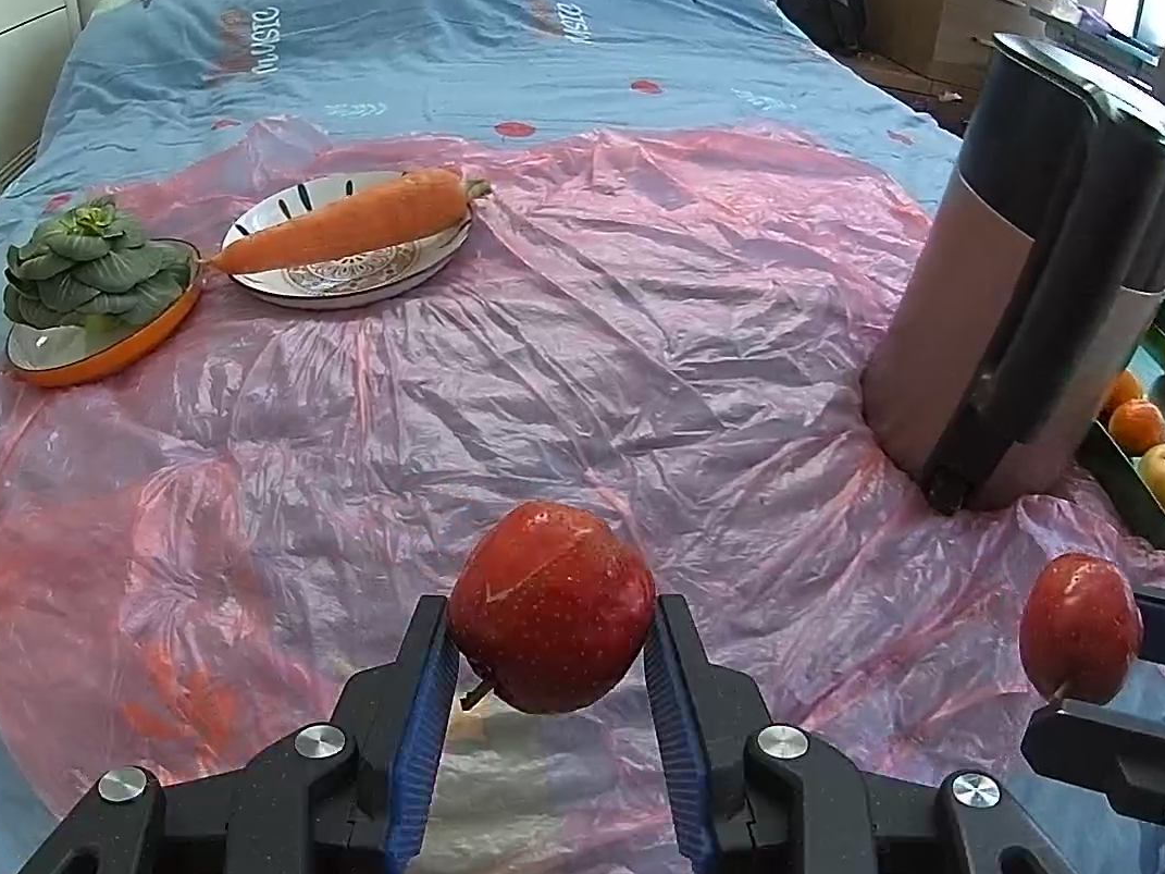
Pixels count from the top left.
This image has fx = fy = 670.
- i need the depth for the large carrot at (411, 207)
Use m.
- 0.451 m
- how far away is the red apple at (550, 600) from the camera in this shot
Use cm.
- 10.0 cm
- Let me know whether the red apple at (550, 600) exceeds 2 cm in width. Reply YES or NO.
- YES
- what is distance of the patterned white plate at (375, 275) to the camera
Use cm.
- 43.3 cm
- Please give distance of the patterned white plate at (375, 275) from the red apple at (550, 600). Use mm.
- 379 mm
